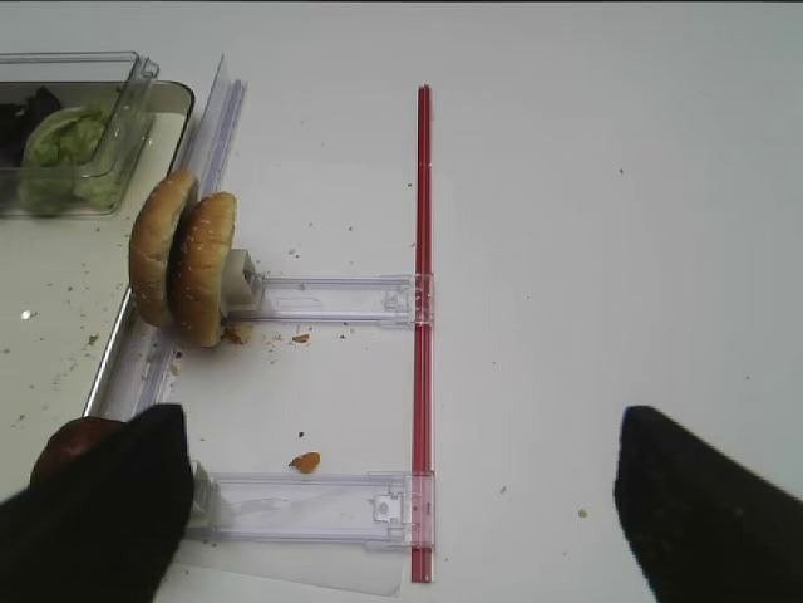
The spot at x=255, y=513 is 0.0 cm above the work surface.
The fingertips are 22.3 cm off the work surface.
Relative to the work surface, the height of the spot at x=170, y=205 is 9.8 cm.
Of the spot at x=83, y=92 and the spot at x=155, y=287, the spot at x=83, y=92 is lower.
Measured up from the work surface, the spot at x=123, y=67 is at 3.7 cm.
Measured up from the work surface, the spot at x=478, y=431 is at 0.0 cm.
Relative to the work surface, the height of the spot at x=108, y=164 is 2.7 cm.
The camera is 33.8 cm above the work surface.
